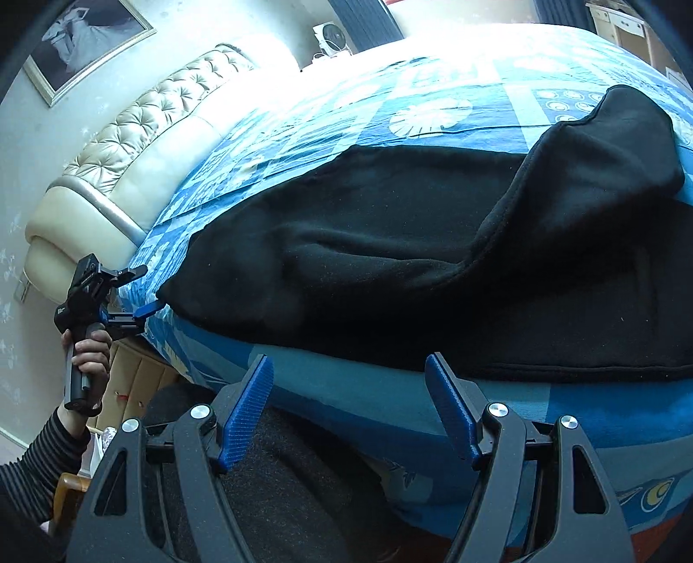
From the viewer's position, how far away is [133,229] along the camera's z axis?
2.482 feet

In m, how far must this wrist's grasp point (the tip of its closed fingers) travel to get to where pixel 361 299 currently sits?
0.040

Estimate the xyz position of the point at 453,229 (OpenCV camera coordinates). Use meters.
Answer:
(0.074, -0.043, 0.178)

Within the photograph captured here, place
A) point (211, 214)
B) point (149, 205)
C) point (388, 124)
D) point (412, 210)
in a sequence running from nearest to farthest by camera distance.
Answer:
1. point (412, 210)
2. point (388, 124)
3. point (211, 214)
4. point (149, 205)

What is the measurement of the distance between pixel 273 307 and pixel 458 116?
1.051 feet

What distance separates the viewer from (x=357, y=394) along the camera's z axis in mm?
157

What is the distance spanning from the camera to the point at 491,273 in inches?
5.11

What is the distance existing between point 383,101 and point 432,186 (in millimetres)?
328

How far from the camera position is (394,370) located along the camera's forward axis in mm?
154

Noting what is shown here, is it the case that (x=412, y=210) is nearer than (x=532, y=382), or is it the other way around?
(x=532, y=382)

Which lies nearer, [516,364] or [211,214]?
[516,364]

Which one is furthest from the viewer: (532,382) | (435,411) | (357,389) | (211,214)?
(211,214)

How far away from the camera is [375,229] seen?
0.693 feet

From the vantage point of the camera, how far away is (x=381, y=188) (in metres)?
0.234

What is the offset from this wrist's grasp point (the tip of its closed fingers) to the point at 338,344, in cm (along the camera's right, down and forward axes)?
(-0.9, 0.1, 4.7)

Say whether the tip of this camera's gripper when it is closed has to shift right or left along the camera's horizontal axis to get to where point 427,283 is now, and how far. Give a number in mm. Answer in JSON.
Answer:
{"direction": "right", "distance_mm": 38}

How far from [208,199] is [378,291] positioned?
621mm

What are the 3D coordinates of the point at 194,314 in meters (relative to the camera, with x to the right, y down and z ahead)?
(-0.180, 0.029, 0.267)

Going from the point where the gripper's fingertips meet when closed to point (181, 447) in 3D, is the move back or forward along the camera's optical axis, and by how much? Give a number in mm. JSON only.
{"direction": "back", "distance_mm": 77}

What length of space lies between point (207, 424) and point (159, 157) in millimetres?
1260

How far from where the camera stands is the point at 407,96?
37.9cm

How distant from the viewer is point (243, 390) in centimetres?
8.7

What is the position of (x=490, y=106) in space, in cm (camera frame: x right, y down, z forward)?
(18.7, -24.5, 25.5)

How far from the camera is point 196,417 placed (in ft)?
0.215

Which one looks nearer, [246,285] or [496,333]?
[496,333]

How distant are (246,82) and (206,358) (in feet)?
5.229

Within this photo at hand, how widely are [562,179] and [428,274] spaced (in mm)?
122
